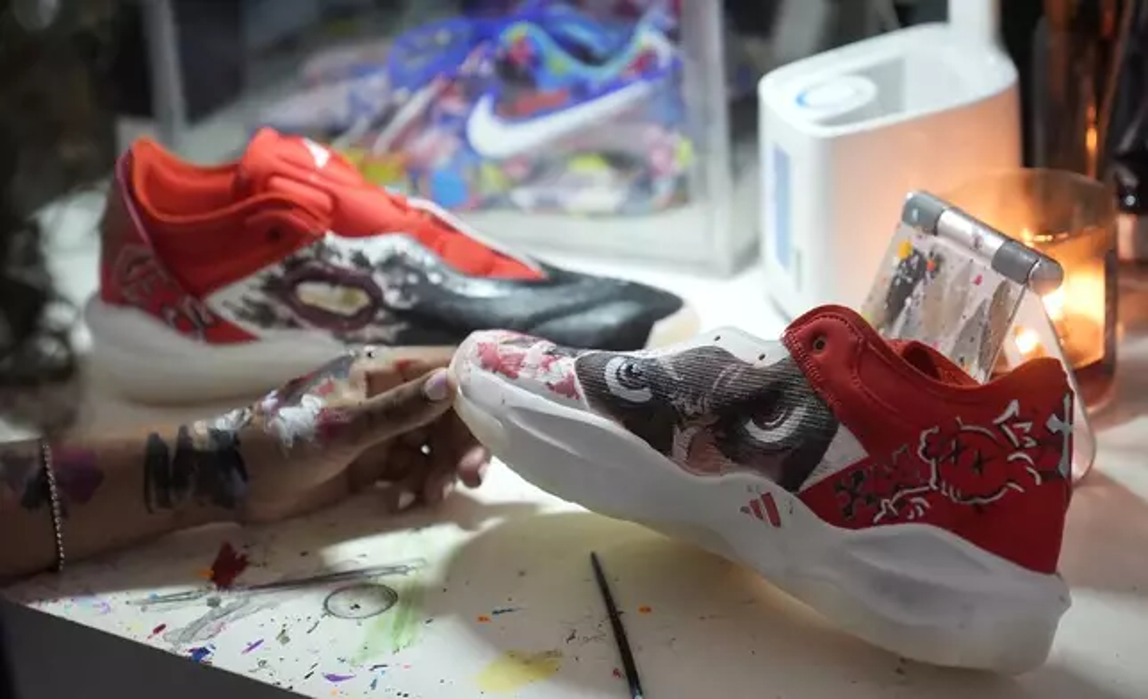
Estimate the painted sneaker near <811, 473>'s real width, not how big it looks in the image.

approx. 12.4 centimetres

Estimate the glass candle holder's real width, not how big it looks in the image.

approx. 7.7 centimetres

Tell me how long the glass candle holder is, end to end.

approx. 13.1 centimetres

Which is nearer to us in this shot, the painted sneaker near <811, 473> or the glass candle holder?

the painted sneaker

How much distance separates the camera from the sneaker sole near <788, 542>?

approx. 101.2 centimetres

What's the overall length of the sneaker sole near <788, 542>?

approx. 28.7 centimetres

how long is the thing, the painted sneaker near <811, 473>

approx. 28.1 centimetres

